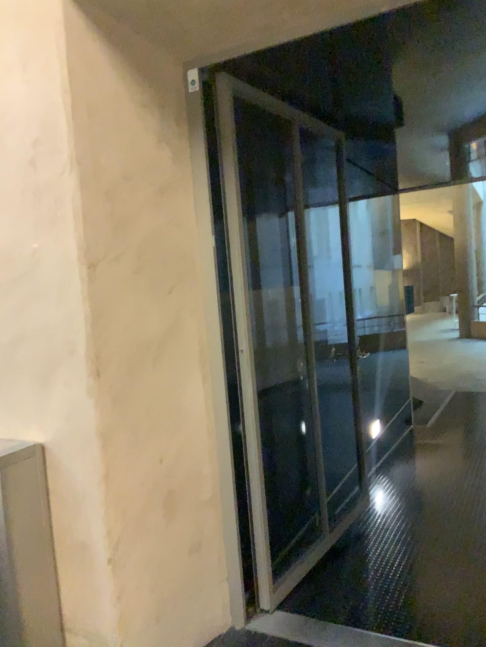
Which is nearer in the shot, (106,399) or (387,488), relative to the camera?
(106,399)

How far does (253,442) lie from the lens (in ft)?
8.13

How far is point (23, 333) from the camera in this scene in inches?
83.3

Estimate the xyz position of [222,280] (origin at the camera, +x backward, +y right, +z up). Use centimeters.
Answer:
(-241, -9, 16)

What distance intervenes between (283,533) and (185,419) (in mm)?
1002

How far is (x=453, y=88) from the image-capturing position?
9.45 feet

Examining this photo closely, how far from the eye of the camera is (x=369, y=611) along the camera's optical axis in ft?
8.31

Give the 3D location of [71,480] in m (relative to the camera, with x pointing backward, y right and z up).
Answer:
(-2.05, -0.65, -0.63)

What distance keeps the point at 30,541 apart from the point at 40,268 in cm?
105

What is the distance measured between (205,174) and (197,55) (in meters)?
0.49

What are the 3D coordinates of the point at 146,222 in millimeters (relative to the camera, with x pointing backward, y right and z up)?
(-2180, -386, 382)

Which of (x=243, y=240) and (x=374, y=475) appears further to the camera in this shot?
(x=374, y=475)

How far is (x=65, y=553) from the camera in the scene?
2104mm

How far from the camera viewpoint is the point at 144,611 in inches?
82.7

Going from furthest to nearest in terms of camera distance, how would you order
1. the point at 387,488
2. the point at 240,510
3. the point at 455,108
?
the point at 387,488, the point at 455,108, the point at 240,510

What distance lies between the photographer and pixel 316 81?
3.19 metres

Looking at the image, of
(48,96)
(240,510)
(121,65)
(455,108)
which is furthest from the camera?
(455,108)

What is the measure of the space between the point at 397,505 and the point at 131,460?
2.11m

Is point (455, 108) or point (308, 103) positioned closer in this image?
point (455, 108)

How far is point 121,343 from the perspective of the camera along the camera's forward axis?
2074 millimetres

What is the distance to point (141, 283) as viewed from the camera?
84.6 inches

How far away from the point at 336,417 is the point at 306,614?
4.03 ft

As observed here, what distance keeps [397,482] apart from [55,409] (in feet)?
8.40
